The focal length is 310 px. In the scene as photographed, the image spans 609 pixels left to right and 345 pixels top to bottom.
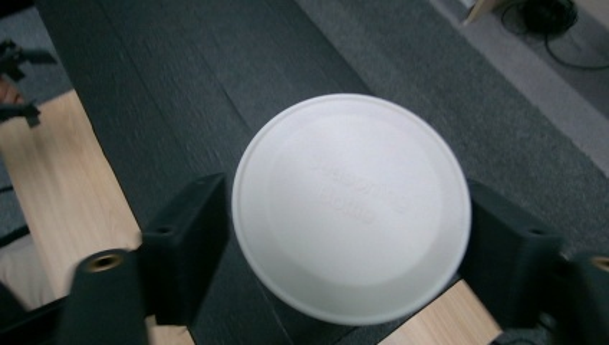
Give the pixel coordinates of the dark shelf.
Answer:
[178, 92]

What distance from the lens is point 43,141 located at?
64.8 centimetres

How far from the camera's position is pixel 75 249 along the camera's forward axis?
57.6 centimetres

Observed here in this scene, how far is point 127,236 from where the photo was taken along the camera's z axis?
0.58m

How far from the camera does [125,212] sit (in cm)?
60.1

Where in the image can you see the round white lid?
[352, 206]
